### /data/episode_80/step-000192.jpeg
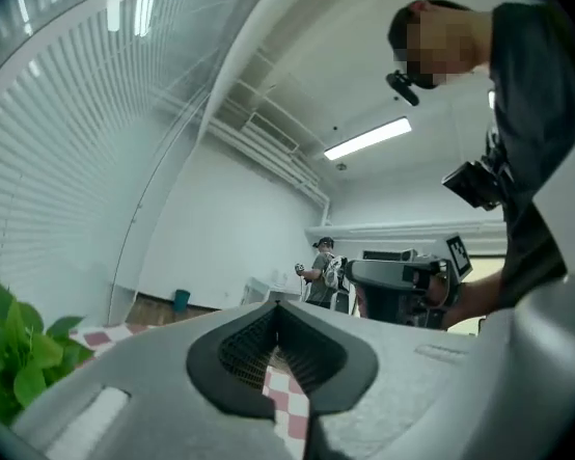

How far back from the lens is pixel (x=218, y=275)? 7.9 feet from the camera.
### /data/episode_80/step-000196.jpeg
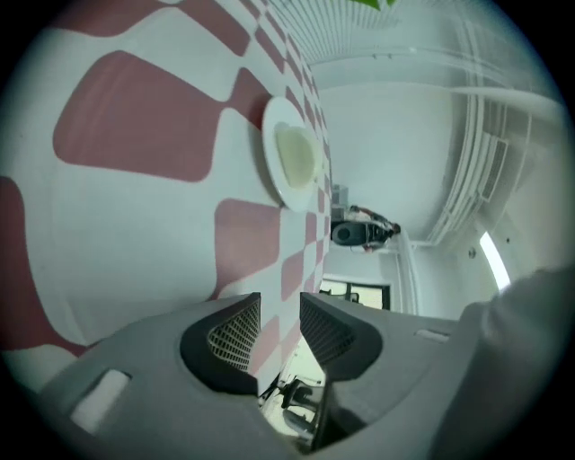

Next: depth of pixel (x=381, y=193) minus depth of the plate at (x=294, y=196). By about 7.1 feet.
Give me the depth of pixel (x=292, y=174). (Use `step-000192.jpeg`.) 10.2 feet from the camera.
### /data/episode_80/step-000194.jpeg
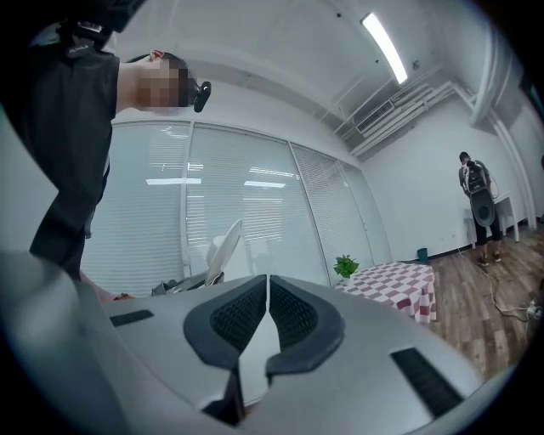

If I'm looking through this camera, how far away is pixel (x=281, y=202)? Depth: 3.7 feet.
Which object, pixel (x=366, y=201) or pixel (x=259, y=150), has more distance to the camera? Pixel (x=366, y=201), I'd say.
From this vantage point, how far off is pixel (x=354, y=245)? That's 4.7 feet.
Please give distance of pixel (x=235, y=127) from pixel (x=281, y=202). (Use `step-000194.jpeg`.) approx 3.1 feet
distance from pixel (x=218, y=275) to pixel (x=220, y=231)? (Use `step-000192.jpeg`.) It comes to 2.5 feet.
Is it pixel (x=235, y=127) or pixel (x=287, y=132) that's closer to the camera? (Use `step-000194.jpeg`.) Pixel (x=235, y=127) is the nearer one.
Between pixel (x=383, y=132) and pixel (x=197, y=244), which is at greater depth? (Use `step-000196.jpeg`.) Pixel (x=383, y=132) is farther.
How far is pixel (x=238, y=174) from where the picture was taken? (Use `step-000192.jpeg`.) Maybe 9.2 feet.
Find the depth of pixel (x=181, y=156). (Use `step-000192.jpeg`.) 5.2 feet or so.
